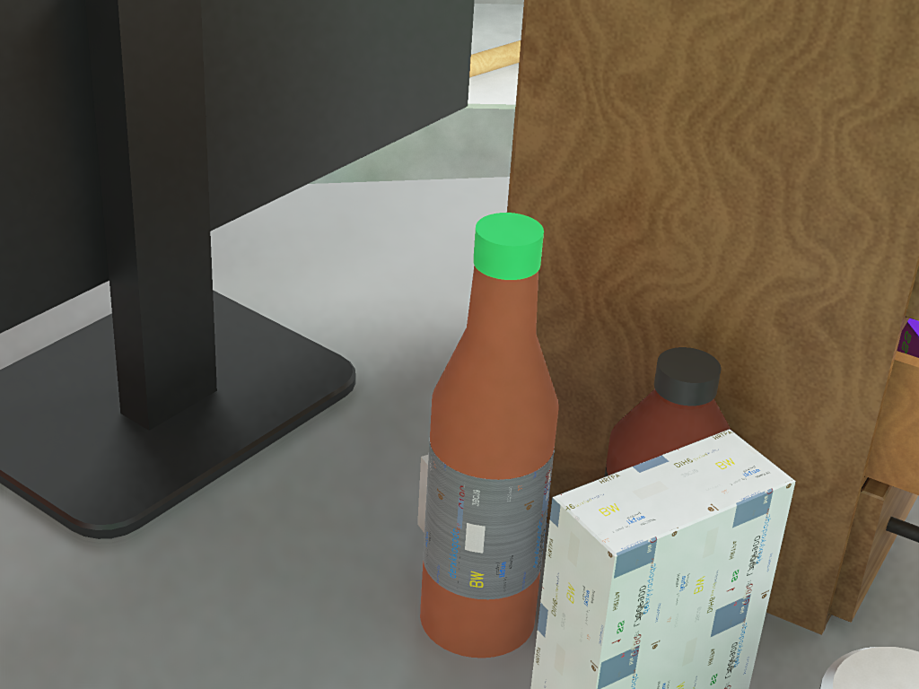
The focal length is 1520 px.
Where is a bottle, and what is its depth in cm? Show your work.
Location: (491, 455)
Edges: (430, 431), (555, 438)
Size in the image = √((555 - 430)² + (438 - 431)²) = 125 px
Real size ≈ 5.9 cm
Depth = focal length × real size / size in the image = 1520 × 5.9 / 125 = 71.7 cm
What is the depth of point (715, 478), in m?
0.602
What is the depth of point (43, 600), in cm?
78.3
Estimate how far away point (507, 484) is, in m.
0.706
